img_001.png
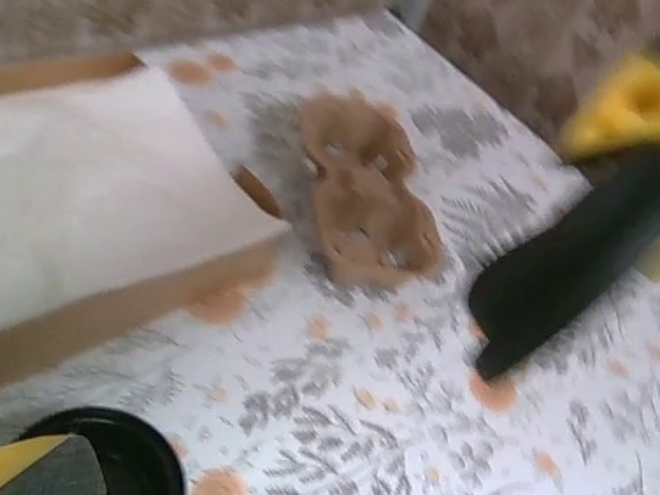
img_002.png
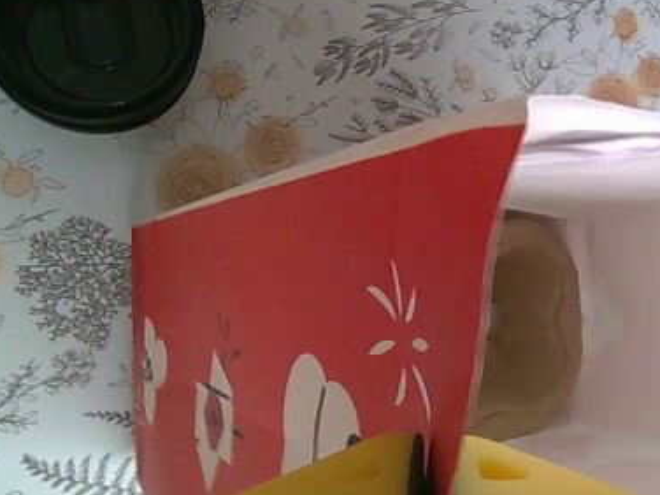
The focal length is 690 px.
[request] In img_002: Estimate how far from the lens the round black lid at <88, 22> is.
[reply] ~0.311 meters
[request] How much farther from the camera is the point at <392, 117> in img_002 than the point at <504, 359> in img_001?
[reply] 0.208 meters
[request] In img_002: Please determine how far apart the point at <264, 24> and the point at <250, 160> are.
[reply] ~0.072 meters
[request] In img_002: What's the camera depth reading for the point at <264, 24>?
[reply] ~0.354 meters
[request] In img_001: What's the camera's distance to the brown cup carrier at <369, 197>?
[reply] ~0.569 meters
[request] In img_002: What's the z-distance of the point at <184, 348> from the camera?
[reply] ~0.230 meters
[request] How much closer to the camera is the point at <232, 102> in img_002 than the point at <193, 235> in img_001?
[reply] 0.110 meters
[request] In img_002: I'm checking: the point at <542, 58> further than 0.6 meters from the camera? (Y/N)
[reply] N
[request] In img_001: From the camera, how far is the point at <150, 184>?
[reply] ~0.488 meters
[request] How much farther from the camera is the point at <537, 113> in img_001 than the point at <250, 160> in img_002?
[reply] 0.521 meters
